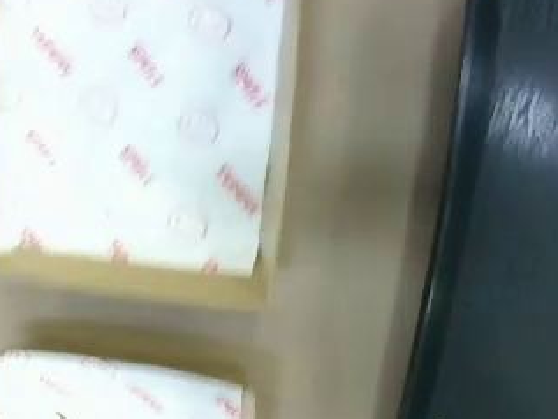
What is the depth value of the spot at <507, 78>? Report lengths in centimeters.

The camera is 24.4 cm from the spot at <507, 78>.

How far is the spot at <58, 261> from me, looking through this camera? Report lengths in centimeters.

About 28.8 cm from the camera.

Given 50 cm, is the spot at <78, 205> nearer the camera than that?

yes

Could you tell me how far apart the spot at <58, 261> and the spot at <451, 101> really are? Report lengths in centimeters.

About 19.0 cm apart.

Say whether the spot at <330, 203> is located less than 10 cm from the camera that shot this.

no

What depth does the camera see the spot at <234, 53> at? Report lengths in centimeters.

Roughly 25.4 cm.

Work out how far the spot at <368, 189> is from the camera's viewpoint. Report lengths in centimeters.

About 26.7 cm from the camera.

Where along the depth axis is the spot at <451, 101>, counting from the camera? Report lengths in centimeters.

Somewhere near 25.1 cm.

